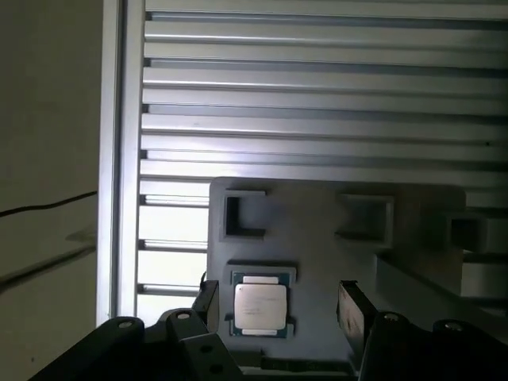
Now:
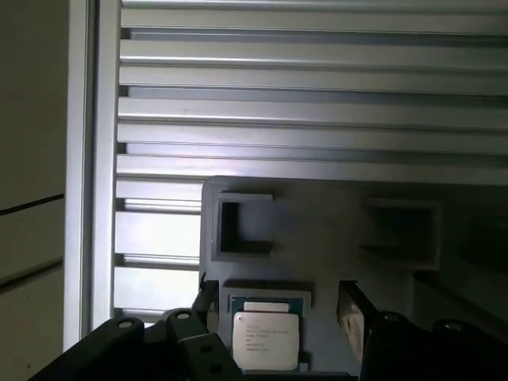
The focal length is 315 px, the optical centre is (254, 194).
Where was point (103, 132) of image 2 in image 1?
[128, 141]
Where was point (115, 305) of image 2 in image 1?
[139, 281]
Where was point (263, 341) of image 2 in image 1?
[258, 307]
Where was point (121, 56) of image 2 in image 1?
[144, 80]
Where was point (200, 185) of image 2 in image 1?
[208, 184]
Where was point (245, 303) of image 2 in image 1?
[244, 277]
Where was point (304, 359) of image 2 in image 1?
[290, 321]
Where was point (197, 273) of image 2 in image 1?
[205, 255]
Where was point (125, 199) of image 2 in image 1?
[146, 196]
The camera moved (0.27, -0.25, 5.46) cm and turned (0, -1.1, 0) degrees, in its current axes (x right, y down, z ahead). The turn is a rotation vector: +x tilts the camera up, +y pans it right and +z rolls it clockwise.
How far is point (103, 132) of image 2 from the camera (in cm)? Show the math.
Same point in image 1: (128, 141)
Lens distortion: small
With the camera's turn undone = (128, 141) rotated by (0, 1.1, 0) degrees = (135, 141)
Shift in x = 135 - 103 = 32 px
Pixels from centre = 135 - 254 = -119 px
Depth = (focal length * move right - pixels from centre * move ahead) / shift = (315 * 0.27 - (-119) * 5.46) / 32 = (85.05 - (-649.74)) / 32 = 734.79 / 32 = 23.0 cm
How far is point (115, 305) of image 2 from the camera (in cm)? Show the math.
Same point in image 1: (139, 281)
Lens distortion: small
With the camera's turn undone = (139, 281) rotated by (0, 1.1, 0) degrees = (146, 280)
Shift in x = 146 - 115 = 31 px
Pixels from centre = 146 - 254 = -108 px
Depth = (focal length * move right - pixels from centre * move ahead) / shift = (315 * 0.27 - (-108) * 5.46) / 31 = (85.05 - (-589.68)) / 31 = 674.73 / 31 = 21.8 cm
